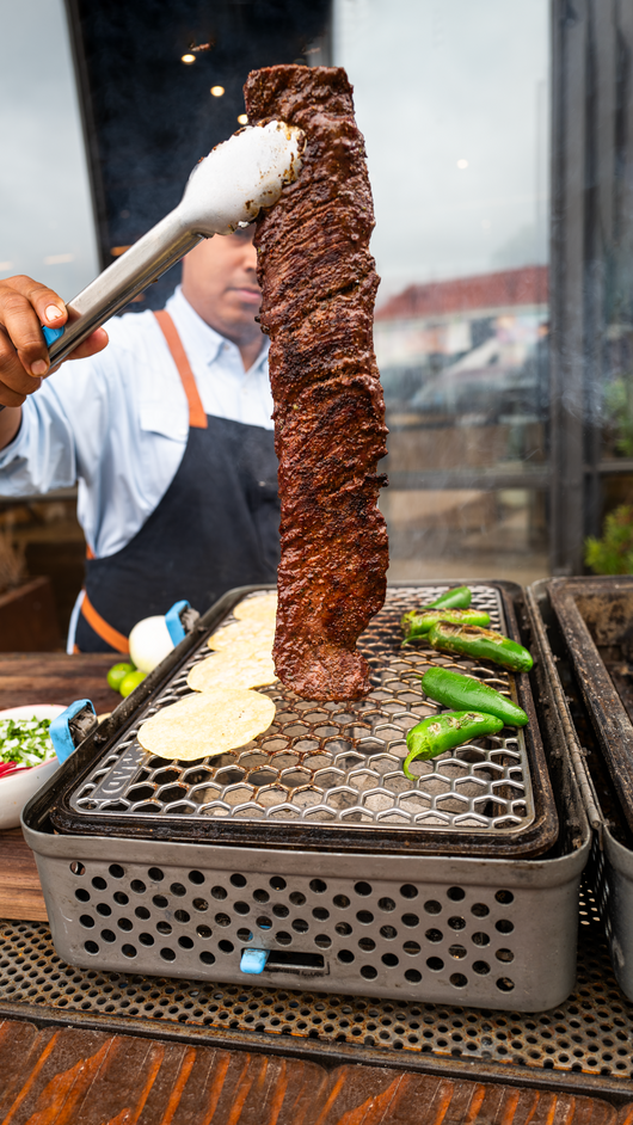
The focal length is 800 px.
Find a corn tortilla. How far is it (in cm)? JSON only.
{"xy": [207, 724], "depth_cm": 71.1}
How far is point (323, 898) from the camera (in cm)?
54.9
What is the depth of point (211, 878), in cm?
56.0
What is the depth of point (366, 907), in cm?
54.4
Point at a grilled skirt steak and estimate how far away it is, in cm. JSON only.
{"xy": [321, 386], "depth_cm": 72.0}
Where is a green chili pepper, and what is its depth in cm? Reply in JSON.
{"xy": [471, 695], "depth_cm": 69.1}
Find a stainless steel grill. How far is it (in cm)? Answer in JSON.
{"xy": [320, 870], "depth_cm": 54.0}
